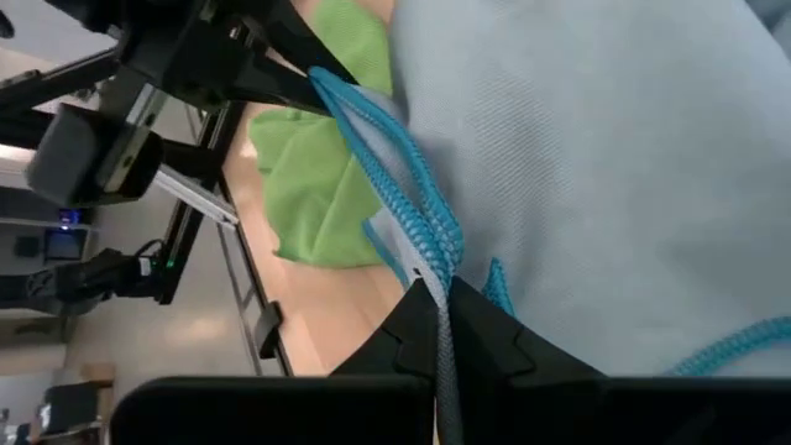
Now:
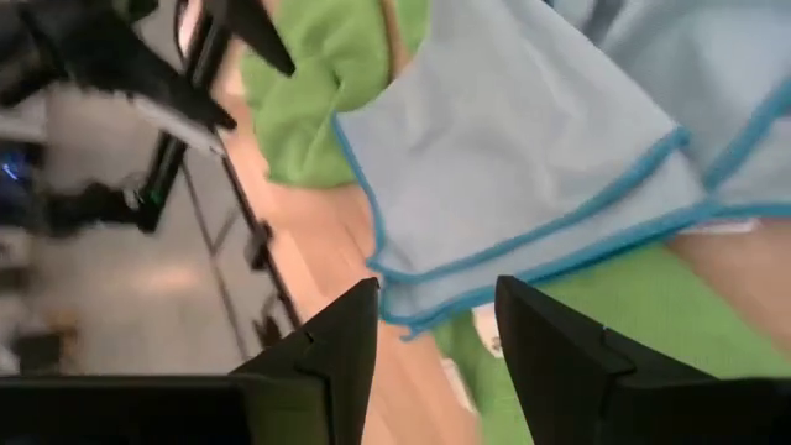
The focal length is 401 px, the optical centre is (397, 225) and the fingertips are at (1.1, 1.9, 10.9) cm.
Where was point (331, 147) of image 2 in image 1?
[343, 229]
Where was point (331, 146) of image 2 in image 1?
[343, 228]
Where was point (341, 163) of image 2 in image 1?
[356, 242]
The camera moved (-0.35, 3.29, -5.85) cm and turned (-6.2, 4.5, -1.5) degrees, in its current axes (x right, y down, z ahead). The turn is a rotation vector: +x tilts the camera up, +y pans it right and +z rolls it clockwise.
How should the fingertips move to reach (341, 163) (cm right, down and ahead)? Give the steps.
Match in image 1: (356, 242)
Lens distortion: small
Without the rotation = (356, 242) rotated by (6.2, -4.5, 1.5) degrees = (324, 197)
Disparity in y = 197 - 163 = 34 px
Pixels from centre = 197 - 225 = -28 px
Depth = (focal length * move down - pixels from centre * move ahead) / disparity = (401 * 3.29 - (-28) * (-5.85)) / 34 = (1319.29 - 163.8) / 34 = 1155.49 / 34 = 34.0 cm
Right of the camera = (x - centre x) * depth / focal length = (341 - 397) * 34.0 / 401 = -4.7 cm
Down from the camera = (y - centre y) * depth / focal length = (163 - 225) * 34.0 / 401 = -5.3 cm
Offset = (right, down, depth) - fingertips = (-4.7, -5.3, 34.0) - (1.1, 1.9, 10.9) = (-5.8, -7.2, 23.1) cm
Between the fingers? no
